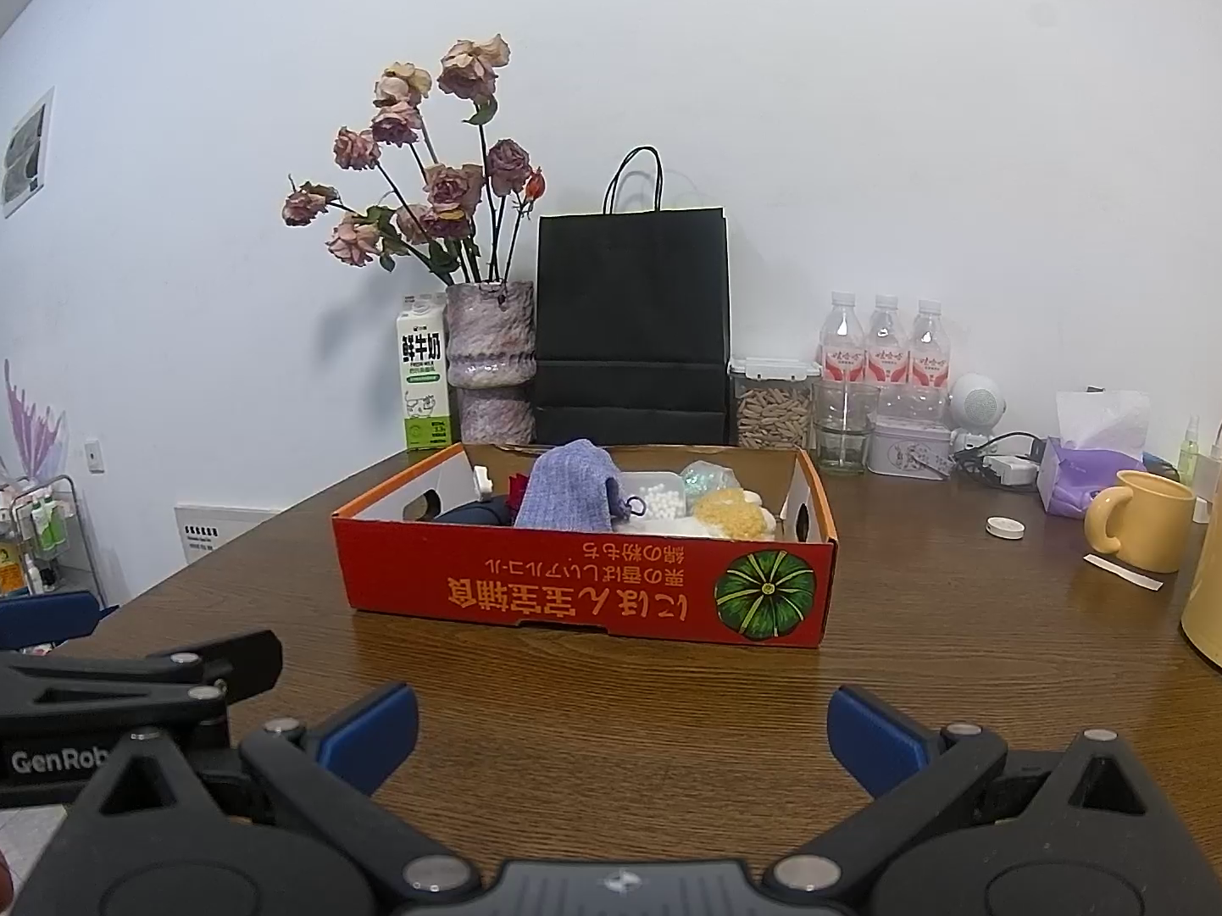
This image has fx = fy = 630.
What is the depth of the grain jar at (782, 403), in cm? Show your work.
Physical size ≈ 9.8 cm
Edge pixels: (734, 402), (811, 404)
Size in the image = √((811 − 734)² + (404 − 402)²) = 77 px
Depth = focal length × physical size / size in the image = 630 × 9.8 / 77 = 80.2 cm
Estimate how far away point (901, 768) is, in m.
0.10
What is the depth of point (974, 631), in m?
0.38
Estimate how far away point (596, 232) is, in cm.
73.9
